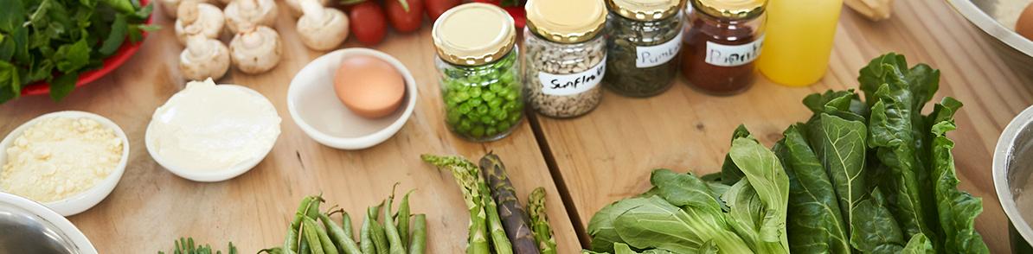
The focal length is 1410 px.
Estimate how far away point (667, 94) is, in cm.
109.9
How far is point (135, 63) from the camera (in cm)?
113.4
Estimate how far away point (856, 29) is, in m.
1.14
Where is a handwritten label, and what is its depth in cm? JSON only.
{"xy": [573, 80], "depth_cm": 102.3}
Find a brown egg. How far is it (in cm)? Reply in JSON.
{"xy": [368, 85], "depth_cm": 104.7}
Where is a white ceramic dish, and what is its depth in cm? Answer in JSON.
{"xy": [208, 174], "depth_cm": 101.8}
